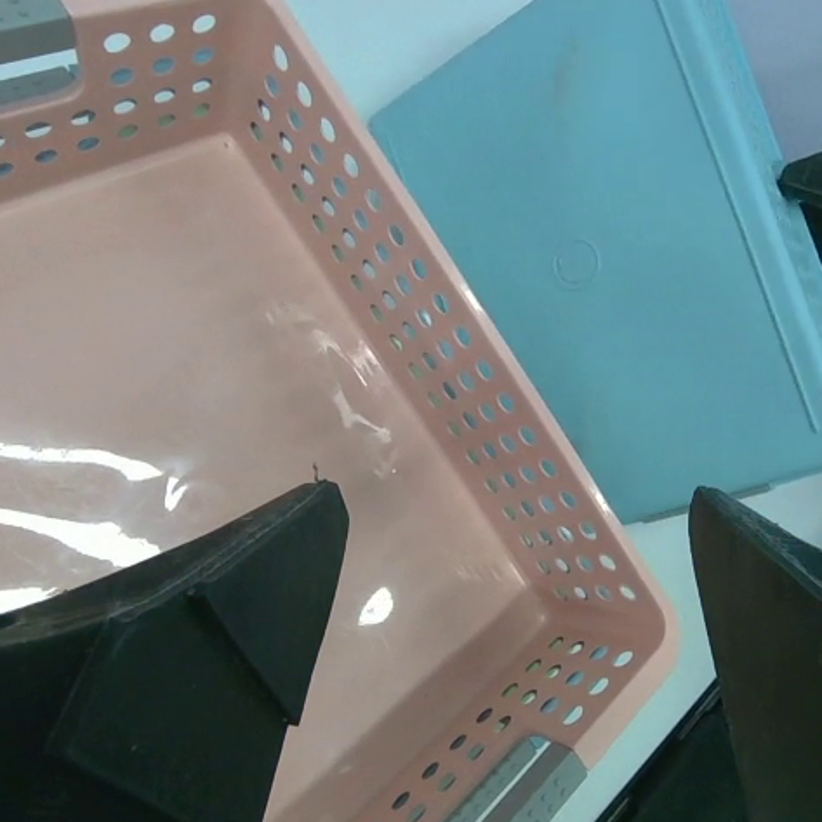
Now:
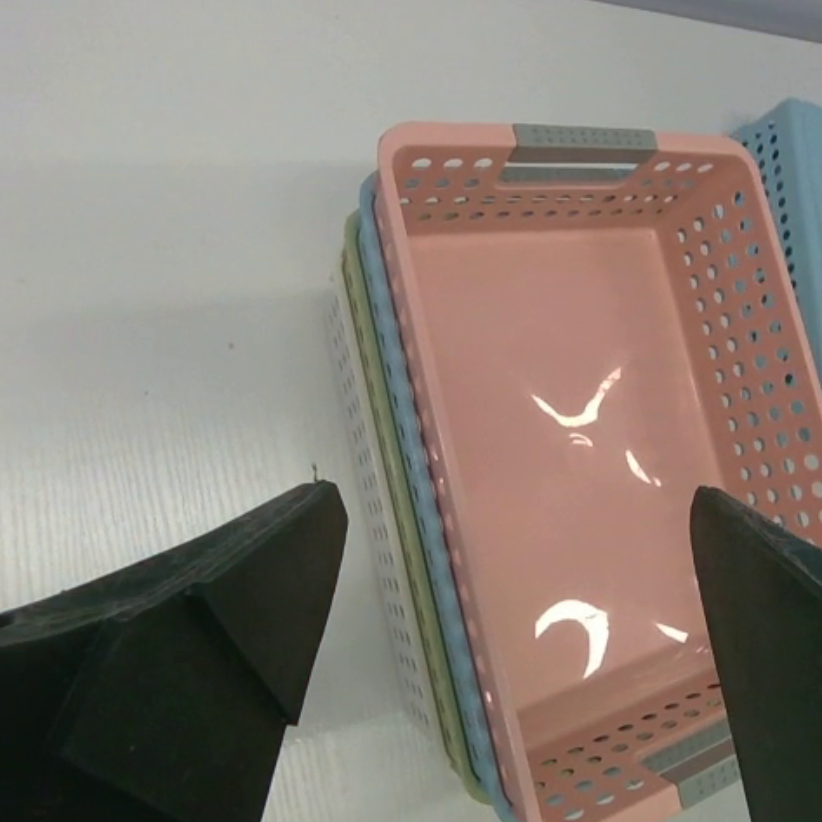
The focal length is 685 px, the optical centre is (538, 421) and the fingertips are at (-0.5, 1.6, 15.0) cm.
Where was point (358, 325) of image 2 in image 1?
out of view
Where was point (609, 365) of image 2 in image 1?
[210, 358]
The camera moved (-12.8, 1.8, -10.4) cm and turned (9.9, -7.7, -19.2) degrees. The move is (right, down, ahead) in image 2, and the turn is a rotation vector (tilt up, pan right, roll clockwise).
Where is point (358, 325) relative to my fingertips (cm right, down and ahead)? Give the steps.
Match in image 1: out of view, so can't triangulate
Estimated depth ~ 33.9 cm
Right of the camera = (x - centre x) * depth / focal length = (358 - 538) * 33.9 / 685 = -8.9 cm
Down from the camera = (y - centre y) * depth / focal length = (325 - 421) * 33.9 / 685 = -4.8 cm
From the fingertips = (right, down, depth) - fingertips = (-8.9, -4.8, 33.9) - (-0.5, 1.6, 15.0) = (-8.4, -6.4, 18.9) cm
Between the fingers? no
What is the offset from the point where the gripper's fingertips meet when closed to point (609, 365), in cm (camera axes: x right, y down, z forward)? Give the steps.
Match in image 1: (210, 358)
Lens distortion: small
With the camera's turn undone = (210, 358) rotated by (-9.9, 7.7, 19.2) degrees = (336, 392)
Shift in x = 336 - 609 = -273 px
Pixels from centre = 336 - 538 = -202 px
Depth = (focal length * move right - pixels from centre * move ahead) / shift = (685 * (-12.8) - (-202) * (-10.4)) / (-273) = (-8768 - 2100.8) / (-273) = -10868.8 / (-273) = 39.8 cm
Right of the camera = (x - centre x) * depth / focal length = (609 - 538) * 39.8 / 685 = 4.1 cm
Down from the camera = (y - centre y) * depth / focal length = (365 - 421) * 39.8 / 685 = -3.3 cm
From the fingertips = (right, down, depth) - fingertips = (4.1, -3.3, 39.8) - (-0.5, 1.6, 15.0) = (4.6, -4.9, 24.8) cm
Between the fingers? no
